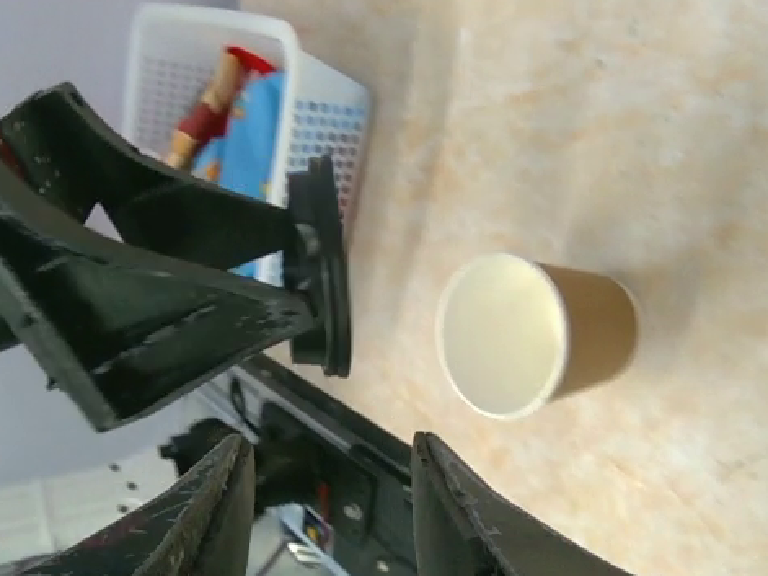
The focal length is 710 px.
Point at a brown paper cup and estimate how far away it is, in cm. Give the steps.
Location: (535, 320)
Edges: (442, 363), (620, 285)
Span in pixels = √((620 - 442)² + (363 - 285)²) = 194 px
Real span ≈ 10.8 cm
Depth = focal length × real span / span in pixels = 710 × 10.8 / 194 = 39.5 cm
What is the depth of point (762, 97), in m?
0.342
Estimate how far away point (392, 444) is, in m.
0.599
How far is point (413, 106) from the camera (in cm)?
54.9
